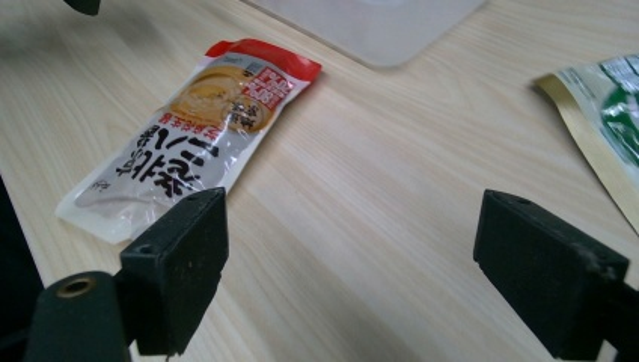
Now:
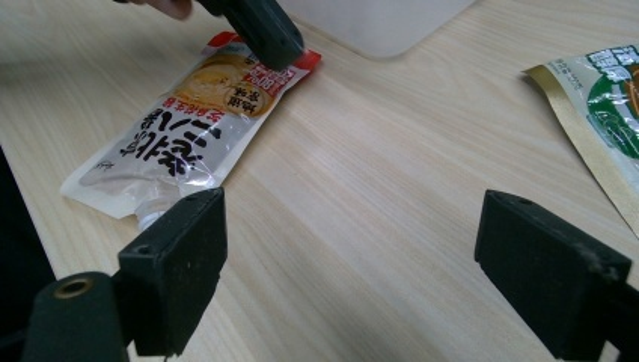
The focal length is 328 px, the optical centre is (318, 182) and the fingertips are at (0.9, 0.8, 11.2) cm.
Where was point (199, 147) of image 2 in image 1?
[197, 166]
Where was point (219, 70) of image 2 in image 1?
[216, 83]
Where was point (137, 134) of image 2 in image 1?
[134, 153]
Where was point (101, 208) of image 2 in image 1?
[97, 232]
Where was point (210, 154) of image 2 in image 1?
[207, 173]
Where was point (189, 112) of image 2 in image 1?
[186, 129]
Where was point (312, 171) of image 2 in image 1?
[313, 189]
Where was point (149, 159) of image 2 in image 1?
[145, 180]
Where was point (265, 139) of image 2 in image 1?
[265, 156]
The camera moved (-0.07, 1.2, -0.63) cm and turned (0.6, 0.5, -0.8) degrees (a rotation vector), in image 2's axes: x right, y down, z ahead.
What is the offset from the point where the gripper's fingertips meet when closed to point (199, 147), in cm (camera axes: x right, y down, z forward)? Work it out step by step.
Same point in image 1: (197, 166)
Lens distortion: small
Without the rotation = (197, 166) rotated by (-0.6, -0.5, 0.8) degrees = (194, 168)
Disparity in y = 168 - 147 = 21 px
Pixels from centre = 168 - 182 = -14 px
Depth = (focal length * move down - pixels from centre * move ahead) / disparity = (328 * 1.2 - (-14) * (-0.63)) / 21 = (393.6 - 8.82) / 21 = 384.78 / 21 = 18.3 cm
Right of the camera = (x - centre x) * depth / focal length = (199 - 318) * 18.3 / 328 = -6.6 cm
Down from the camera = (y - centre y) * depth / focal length = (147 - 182) * 18.3 / 328 = -2.0 cm
Offset = (right, down, depth) - fingertips = (-6.6, -2.0, 18.3) - (0.9, 0.8, 11.2) = (-7.5, -2.8, 7.1) cm
Is that point where the fingertips would close? no
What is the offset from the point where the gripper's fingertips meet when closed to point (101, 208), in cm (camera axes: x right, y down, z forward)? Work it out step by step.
Same point in image 1: (97, 232)
Lens distortion: small
Without the rotation = (97, 232) rotated by (-0.6, -0.5, 0.8) degrees = (92, 233)
Disparity in y = 233 - 208 = 25 px
Pixels from centre = 233 - 182 = 51 px
Depth = (focal length * move down - pixels from centre * move ahead) / disparity = (328 * 1.2 - 51 * (-0.63)) / 25 = (393.6 - (-32.13)) / 25 = 425.73 / 25 = 17.0 cm
Right of the camera = (x - centre x) * depth / focal length = (101 - 318) * 17.0 / 328 = -11.2 cm
Down from the camera = (y - centre y) * depth / focal length = (208 - 182) * 17.0 / 328 = 1.3 cm
Offset = (right, down, depth) - fingertips = (-11.2, 1.3, 17.0) - (0.9, 0.8, 11.2) = (-12.1, 0.5, 5.8) cm
Is that point where the fingertips would close? no
